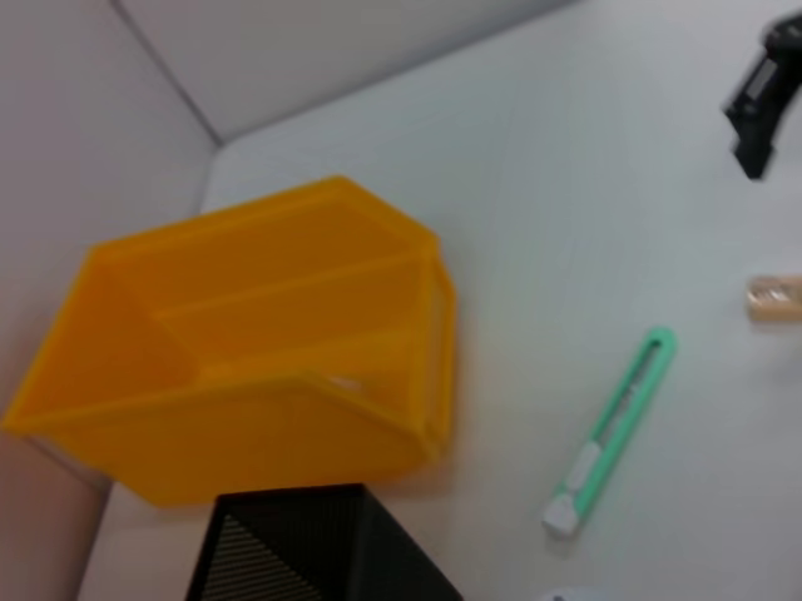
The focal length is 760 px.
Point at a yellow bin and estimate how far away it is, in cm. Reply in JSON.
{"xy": [251, 364], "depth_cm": 53.3}
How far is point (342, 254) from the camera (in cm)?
45.5
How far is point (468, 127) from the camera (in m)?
0.621
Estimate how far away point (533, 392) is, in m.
0.426
